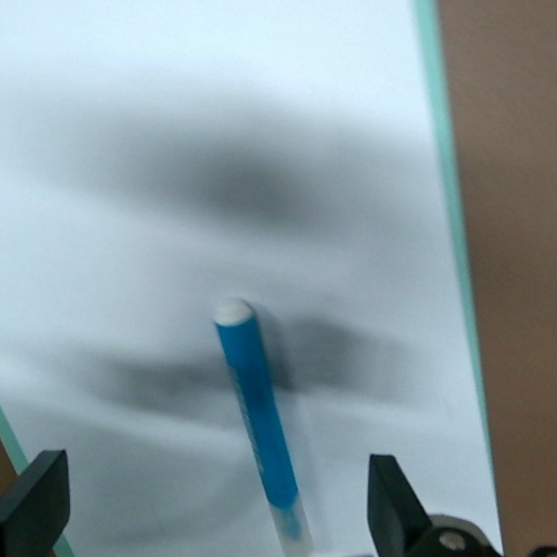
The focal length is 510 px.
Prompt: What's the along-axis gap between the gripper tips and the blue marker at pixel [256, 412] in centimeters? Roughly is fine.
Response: 6

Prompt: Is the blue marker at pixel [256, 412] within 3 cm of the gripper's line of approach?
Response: Yes

